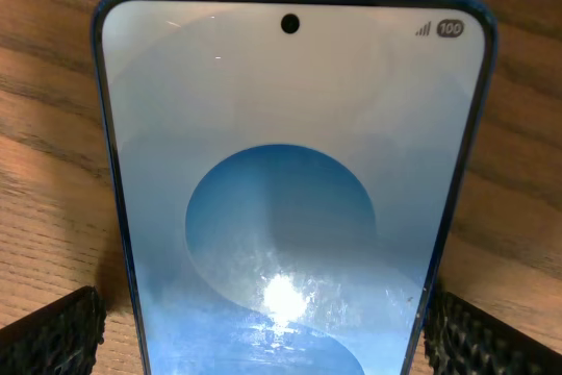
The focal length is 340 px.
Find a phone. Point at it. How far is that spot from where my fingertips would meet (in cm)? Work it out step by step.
Where the fingertips would meet: pixel (263, 307), depth ≈ 9.5 cm
Phone: pixel (290, 109), depth ≈ 6.8 cm
Forward = object depth - fingertip depth = 6.8 - 9.5 = -2.7 cm
Right of the fingertips ≈ 0.6 cm
Down from the fingertips ≈ -4.9 cm
Straight-line distance = √(forward² + right² + down²) = √((-2.7)² + 0.6² + (-4.9)²) = 5.6 cm
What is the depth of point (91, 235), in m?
0.090
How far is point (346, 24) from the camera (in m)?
0.062
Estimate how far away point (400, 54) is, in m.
0.064
